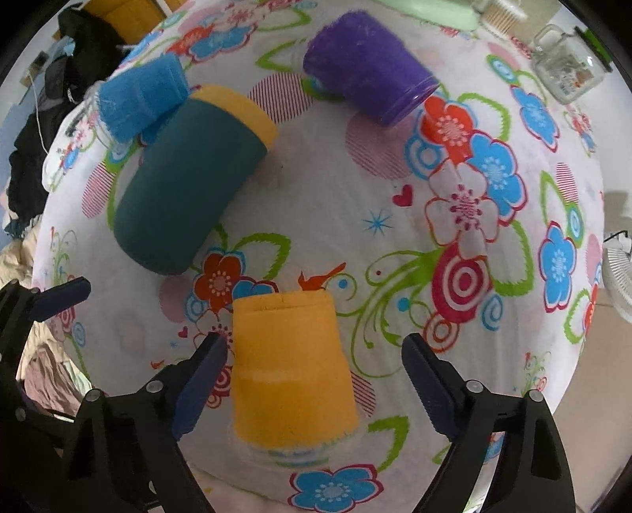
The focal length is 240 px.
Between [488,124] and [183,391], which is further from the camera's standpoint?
[488,124]

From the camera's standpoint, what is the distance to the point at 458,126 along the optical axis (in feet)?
0.485

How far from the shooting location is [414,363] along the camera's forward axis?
96mm

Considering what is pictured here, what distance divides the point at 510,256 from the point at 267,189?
193mm

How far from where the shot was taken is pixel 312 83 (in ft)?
0.502

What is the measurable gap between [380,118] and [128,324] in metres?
0.252

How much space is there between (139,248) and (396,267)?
15.6cm

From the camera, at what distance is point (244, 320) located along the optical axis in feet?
0.363

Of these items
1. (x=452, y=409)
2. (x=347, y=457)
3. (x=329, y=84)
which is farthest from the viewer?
(x=347, y=457)

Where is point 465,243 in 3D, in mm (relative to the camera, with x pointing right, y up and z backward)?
(108, 19, -148)

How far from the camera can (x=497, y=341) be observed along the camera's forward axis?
0.147m

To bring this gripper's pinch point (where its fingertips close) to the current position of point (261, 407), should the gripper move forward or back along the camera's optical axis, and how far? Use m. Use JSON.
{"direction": "back", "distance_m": 0.033}

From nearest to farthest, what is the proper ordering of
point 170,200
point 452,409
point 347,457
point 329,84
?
point 452,409
point 170,200
point 329,84
point 347,457

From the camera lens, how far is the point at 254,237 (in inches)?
6.10

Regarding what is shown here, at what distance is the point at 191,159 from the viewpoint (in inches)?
4.10

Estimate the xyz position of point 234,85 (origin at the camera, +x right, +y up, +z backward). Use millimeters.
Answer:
(-68, 158, -156)

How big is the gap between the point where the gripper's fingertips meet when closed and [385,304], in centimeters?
5.2

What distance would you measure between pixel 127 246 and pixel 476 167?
0.809ft

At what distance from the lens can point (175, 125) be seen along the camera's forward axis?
101mm

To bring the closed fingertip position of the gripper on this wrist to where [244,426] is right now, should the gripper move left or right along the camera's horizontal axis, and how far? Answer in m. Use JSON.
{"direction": "left", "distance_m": 0.035}

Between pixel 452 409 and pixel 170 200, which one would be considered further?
pixel 170 200

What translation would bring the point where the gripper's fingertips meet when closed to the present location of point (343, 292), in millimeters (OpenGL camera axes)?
(17, 22, -23)

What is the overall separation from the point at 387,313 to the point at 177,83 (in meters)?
0.233

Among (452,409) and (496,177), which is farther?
(496,177)

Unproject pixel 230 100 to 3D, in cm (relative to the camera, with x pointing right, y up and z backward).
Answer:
(-4.4, 8.9, -9.9)

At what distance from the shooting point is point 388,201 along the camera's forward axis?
151 millimetres

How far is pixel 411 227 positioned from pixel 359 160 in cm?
5.7
